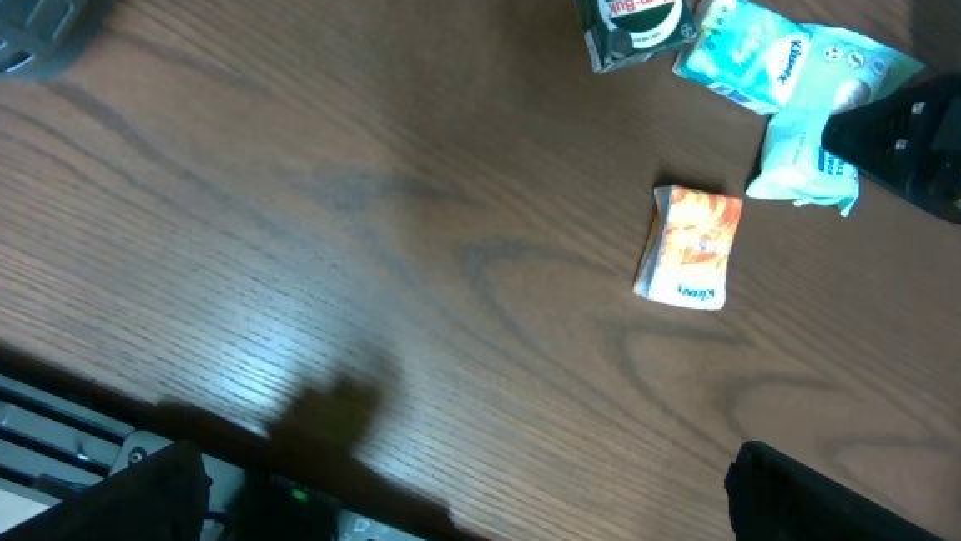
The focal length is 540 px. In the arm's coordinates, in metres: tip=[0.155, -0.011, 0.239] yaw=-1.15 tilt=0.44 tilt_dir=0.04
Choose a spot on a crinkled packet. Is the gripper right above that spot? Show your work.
Crinkled packet: at (698, 217)
Where the gripper would land: (392, 315)
Error right in the image ≈ 0.187 m
Error up in the image ≈ 0.064 m
Image right, in the arm's axes = (cos(yaw), sin(yaw)) = (cos(-1.15), sin(-1.15)) = (0.408, -0.913)
Image up, in the arm's axes = (-sin(yaw), cos(yaw)) = (0.913, 0.408)
Move = error right × image right + error up × image up = 0.187 × (0.408, -0.913) + 0.064 × (0.913, 0.408) = (0.135, -0.145) m
Target = tip + move = (0.155, -0.011) + (0.135, -0.145) = (0.290, -0.156) m
Distance to move = √(0.135² + (-0.145)²) = 0.198 m
Lined up (within 0.02 m)? 0.198 ≥ 0.02, so no
